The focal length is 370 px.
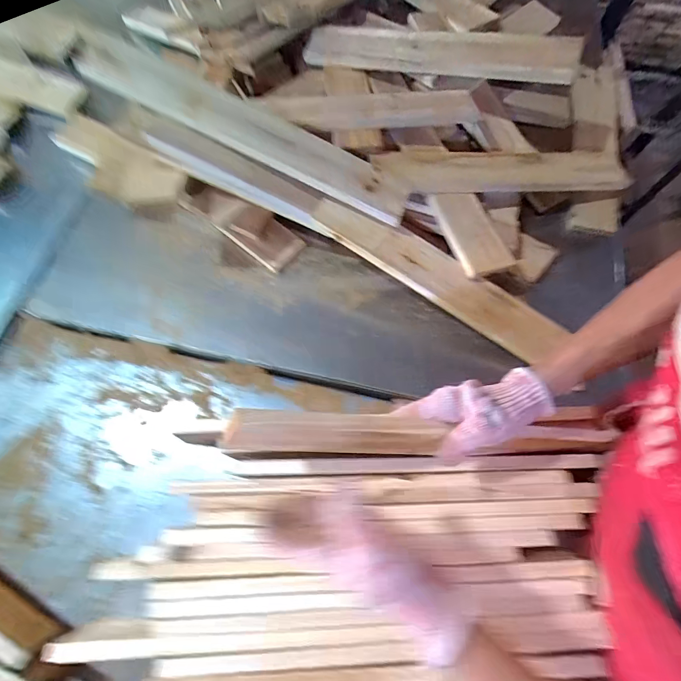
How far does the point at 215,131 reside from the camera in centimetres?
53.9

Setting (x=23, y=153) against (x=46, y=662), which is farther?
(x=23, y=153)

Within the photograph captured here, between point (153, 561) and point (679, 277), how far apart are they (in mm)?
620

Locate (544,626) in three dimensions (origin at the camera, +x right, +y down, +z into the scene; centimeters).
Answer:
(22.3, 31.3, 40.5)

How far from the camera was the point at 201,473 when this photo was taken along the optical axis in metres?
0.553

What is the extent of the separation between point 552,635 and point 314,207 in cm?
63.7

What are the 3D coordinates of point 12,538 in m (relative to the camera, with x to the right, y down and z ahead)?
(-0.458, 0.276, 0.515)

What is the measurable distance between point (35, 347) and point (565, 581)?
2.718ft

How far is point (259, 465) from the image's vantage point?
0.471 metres

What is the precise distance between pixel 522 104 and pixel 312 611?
1.066 m

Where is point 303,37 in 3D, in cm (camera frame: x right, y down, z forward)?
(-7.6, -62.2, 75.9)

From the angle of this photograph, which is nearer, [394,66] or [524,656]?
[524,656]

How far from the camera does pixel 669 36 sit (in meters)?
1.509

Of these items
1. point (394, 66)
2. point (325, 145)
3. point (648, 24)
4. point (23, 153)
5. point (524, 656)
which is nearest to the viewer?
point (524, 656)

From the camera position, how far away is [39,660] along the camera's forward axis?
1.324 feet

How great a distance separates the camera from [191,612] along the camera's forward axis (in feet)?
1.364

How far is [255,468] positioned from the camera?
47.0cm

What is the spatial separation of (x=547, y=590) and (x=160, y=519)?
0.503 m

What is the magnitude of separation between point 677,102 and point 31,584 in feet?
6.721

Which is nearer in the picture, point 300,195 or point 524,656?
point 524,656

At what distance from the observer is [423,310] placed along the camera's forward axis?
0.629 m

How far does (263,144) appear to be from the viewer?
1.774 ft

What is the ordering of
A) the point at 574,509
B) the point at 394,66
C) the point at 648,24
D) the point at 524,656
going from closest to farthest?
the point at 524,656 → the point at 574,509 → the point at 394,66 → the point at 648,24
